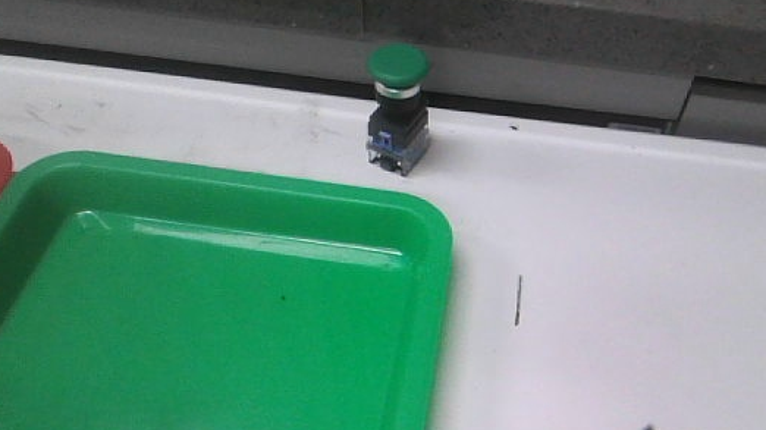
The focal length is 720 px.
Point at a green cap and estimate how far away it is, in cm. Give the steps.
Location: (398, 65)
Endpoints: (369, 66), (429, 66)
Size in pixels = 429 - 369 = 60 px
Physical size ≈ 3.6 cm
Depth = focal length · physical size / size in pixels = 720 · 3.6 / 60 = 43.2 cm
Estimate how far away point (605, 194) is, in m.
0.491
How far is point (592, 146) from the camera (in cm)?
51.9
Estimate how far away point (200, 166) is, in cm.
43.9
